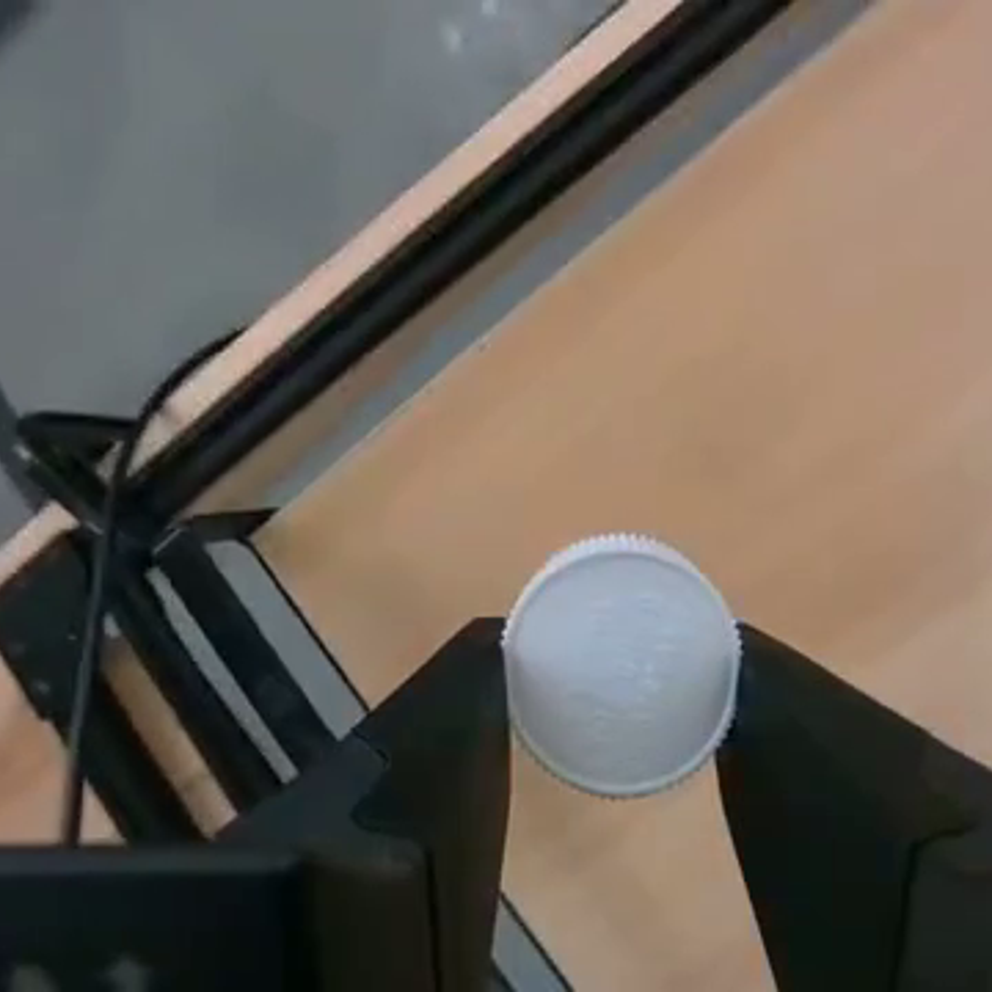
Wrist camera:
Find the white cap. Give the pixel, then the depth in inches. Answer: (x=621, y=723), 3.6 inches
